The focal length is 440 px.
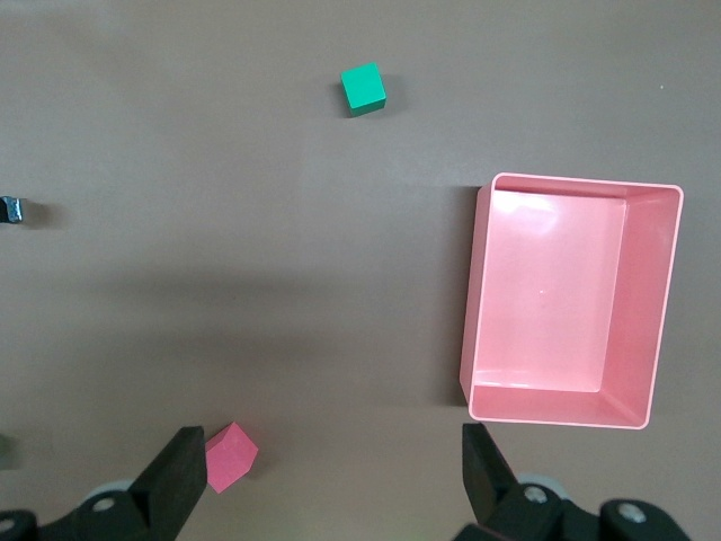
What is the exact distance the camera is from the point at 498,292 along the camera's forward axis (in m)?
0.653

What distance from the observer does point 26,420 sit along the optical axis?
68.0 centimetres

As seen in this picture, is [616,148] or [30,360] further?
[30,360]

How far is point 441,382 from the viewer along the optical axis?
2.202 ft

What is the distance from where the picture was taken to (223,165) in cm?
63.0

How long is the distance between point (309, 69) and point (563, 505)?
628mm

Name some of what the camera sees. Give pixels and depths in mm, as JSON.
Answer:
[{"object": "pink bin", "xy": [659, 306], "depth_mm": 574}]

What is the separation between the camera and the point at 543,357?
26.23 inches

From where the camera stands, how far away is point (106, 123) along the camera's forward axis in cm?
62.2

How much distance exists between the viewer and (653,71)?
611 mm

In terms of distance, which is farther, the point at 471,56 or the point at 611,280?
the point at 611,280

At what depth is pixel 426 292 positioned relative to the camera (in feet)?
2.144

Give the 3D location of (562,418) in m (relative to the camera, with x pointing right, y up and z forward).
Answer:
(0.271, -0.199, 0.587)

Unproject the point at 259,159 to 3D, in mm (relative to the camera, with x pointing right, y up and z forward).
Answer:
(-150, 163, 629)

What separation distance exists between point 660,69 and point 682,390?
48.0 cm

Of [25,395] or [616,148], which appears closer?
[616,148]

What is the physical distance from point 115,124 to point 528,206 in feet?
2.005

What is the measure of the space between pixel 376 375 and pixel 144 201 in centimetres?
43.3
